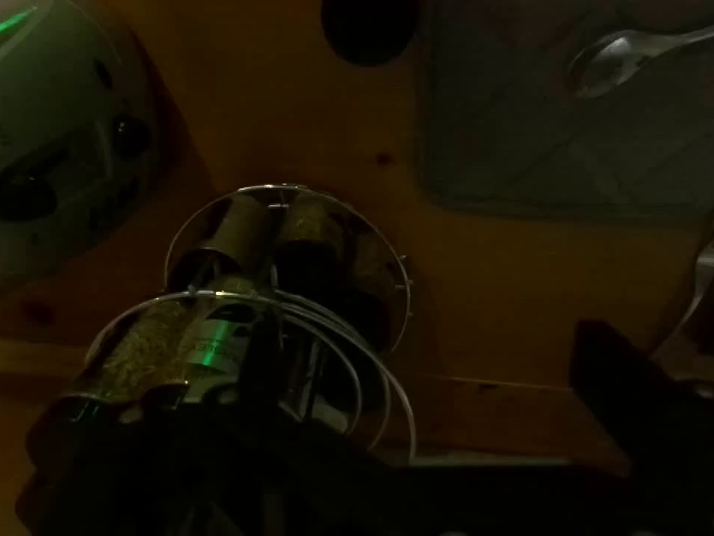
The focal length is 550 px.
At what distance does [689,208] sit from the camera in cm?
37.9

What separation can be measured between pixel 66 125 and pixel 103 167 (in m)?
0.036

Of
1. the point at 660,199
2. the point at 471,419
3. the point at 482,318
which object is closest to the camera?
the point at 660,199

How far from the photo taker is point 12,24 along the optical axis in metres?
0.257

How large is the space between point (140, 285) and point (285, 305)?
25.7 centimetres

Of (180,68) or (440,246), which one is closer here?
(180,68)

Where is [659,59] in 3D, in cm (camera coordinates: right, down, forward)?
(17.6, -12.2, 33.1)

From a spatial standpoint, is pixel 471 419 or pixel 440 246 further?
pixel 471 419

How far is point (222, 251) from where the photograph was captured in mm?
303

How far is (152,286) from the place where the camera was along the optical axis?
452 mm

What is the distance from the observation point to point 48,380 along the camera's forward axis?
449 mm

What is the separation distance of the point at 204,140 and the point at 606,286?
1.036 feet

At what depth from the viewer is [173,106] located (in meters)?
0.368

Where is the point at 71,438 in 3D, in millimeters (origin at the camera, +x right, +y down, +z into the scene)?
(-108, 64, 200)

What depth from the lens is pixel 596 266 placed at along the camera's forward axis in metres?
0.414

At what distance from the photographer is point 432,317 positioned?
1.476 feet

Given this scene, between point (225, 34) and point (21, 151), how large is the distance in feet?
0.504

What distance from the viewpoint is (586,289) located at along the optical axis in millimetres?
425

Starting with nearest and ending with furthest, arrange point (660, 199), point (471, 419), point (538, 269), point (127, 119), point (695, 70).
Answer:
1. point (127, 119)
2. point (695, 70)
3. point (660, 199)
4. point (538, 269)
5. point (471, 419)

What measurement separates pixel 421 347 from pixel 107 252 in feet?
0.893

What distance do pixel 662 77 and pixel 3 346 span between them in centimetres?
55.5

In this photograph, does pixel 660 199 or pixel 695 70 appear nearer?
pixel 695 70

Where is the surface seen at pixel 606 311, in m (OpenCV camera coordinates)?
(0.193, 0.034, 0.435)
